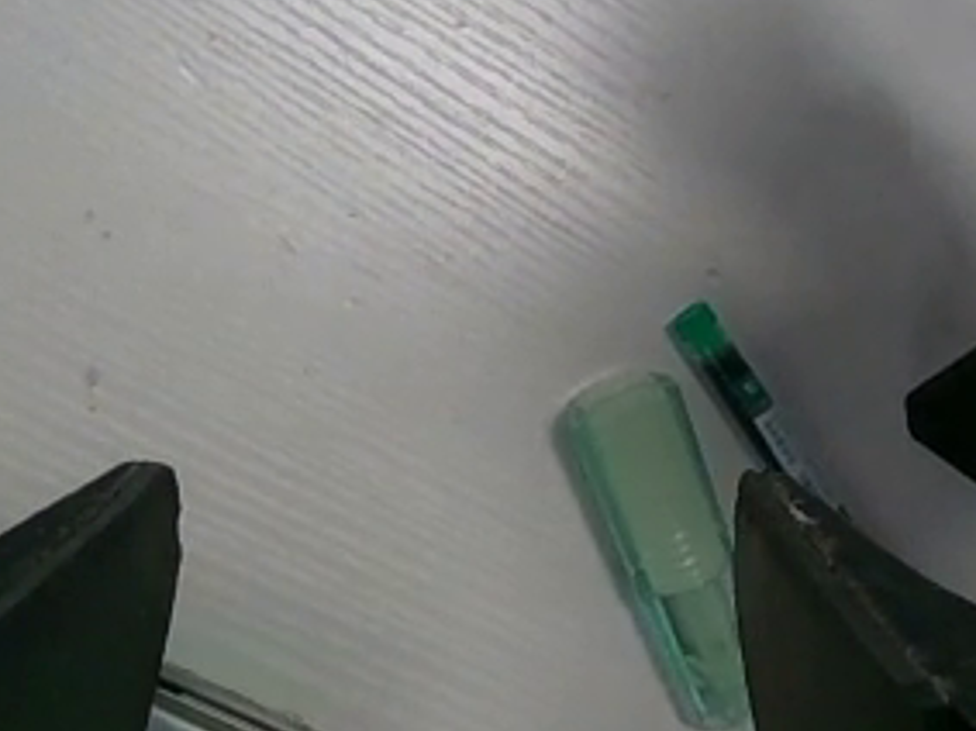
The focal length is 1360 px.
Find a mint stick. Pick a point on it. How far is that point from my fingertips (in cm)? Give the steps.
Where the fingertips would meet: at (449, 496), depth ~ 14.9 cm
Mint stick: at (656, 539), depth ~ 30.4 cm
Forward = object depth - fingertip depth = 30.4 - 14.9 = 15.5 cm
Right of the fingertips ~ 4.1 cm
Down from the fingertips ~ 2.7 cm
Straight-line distance = sqrt(forward**2 + right**2 + down**2) = sqrt(15.5**2 + 4.1**2 + 2.7**2) = 16.3 cm
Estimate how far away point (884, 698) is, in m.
0.089
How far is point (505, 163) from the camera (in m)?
0.304
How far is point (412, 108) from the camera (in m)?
0.298
